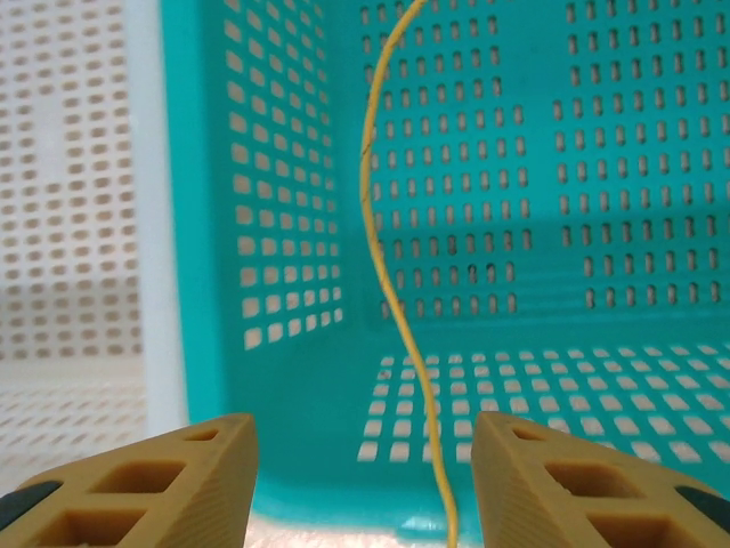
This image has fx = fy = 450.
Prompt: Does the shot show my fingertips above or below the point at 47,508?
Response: above

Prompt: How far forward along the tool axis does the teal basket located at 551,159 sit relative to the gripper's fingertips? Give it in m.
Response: 0.149 meters

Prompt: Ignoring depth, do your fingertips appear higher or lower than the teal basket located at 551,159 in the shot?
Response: lower

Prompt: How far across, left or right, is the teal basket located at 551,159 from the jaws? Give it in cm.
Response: right 8.9 centimeters

